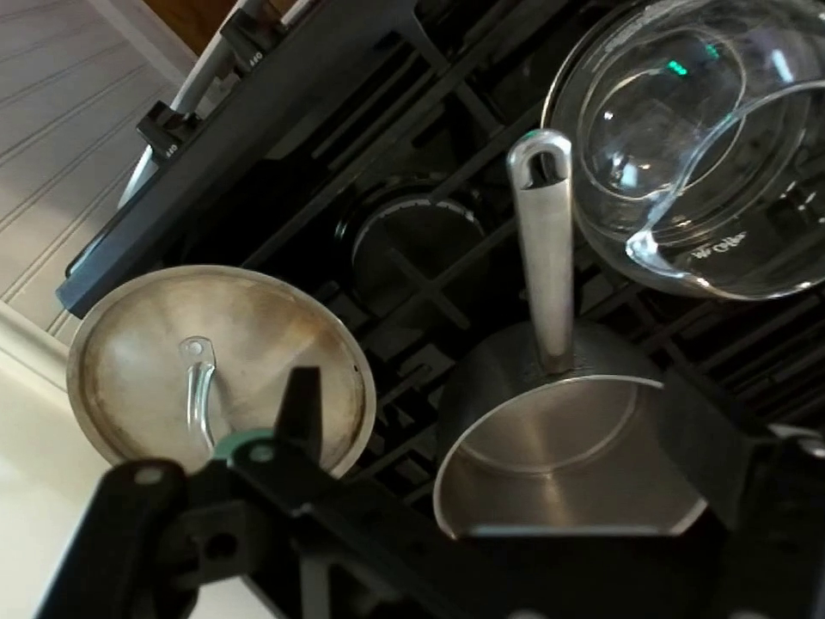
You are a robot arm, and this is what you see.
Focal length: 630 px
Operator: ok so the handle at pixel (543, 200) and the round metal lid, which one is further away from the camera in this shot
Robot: The round metal lid.
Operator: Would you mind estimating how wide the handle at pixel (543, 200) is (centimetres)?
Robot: Approximately 2.5 cm.
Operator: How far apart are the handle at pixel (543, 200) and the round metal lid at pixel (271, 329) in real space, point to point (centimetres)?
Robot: Approximately 17.3 cm.
